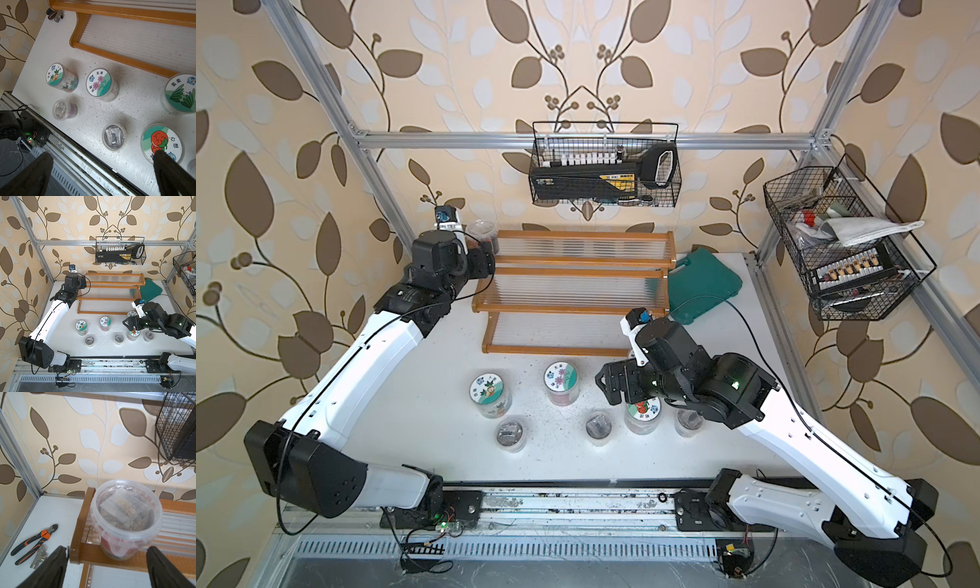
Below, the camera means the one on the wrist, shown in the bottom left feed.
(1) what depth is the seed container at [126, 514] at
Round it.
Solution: The depth is 10 centimetres.
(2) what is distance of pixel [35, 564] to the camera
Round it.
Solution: 37 centimetres from the camera.
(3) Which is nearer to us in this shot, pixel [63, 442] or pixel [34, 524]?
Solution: The nearer one is pixel [63, 442].
